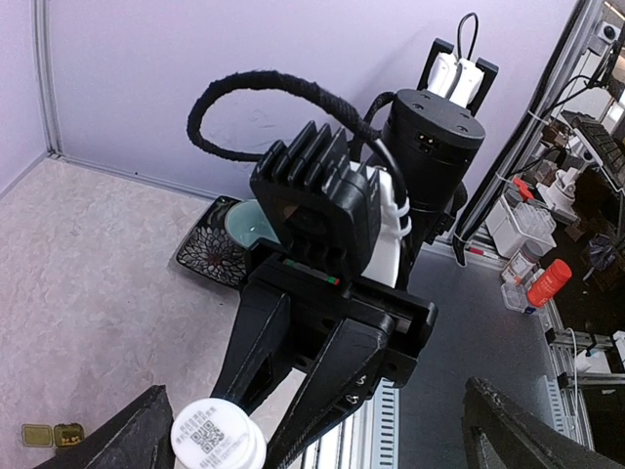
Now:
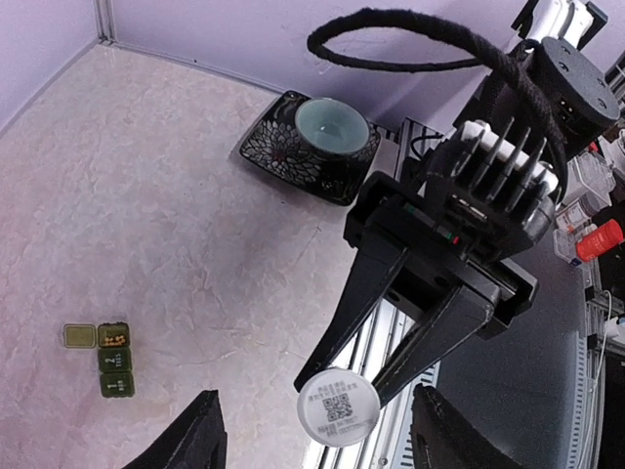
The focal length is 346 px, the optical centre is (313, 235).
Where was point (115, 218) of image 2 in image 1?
[66, 326]
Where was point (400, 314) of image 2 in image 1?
hidden
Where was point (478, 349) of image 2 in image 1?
[437, 416]
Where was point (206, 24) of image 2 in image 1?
[143, 137]
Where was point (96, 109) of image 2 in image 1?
[45, 222]
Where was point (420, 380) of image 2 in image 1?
[379, 456]
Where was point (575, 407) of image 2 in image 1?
hidden
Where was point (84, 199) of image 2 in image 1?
[37, 308]
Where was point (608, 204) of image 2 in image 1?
[552, 246]
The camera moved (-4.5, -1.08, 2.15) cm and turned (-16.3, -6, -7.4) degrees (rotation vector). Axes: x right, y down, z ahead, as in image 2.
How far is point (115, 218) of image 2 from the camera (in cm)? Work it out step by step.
Same point in image 1: (66, 326)
Lens distortion: too large to triangulate
Depth by eye ≈ 43.4 cm
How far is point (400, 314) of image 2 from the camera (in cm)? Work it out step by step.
Same point in image 1: hidden, so can't triangulate
Depth by eye ≈ 47.1 cm
